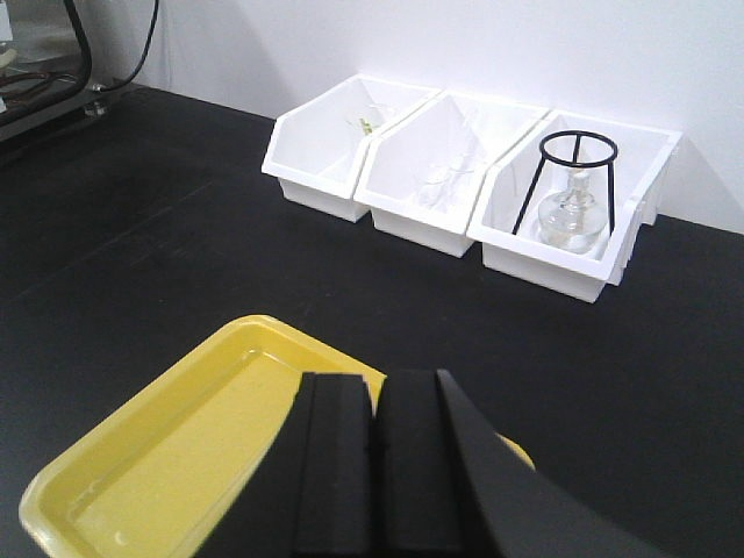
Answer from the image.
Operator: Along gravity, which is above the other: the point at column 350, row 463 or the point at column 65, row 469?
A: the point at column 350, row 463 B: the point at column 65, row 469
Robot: A
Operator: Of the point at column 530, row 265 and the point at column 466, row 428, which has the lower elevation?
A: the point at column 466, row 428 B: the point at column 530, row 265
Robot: B
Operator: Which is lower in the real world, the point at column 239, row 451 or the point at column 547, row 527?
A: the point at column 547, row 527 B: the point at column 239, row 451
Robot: B
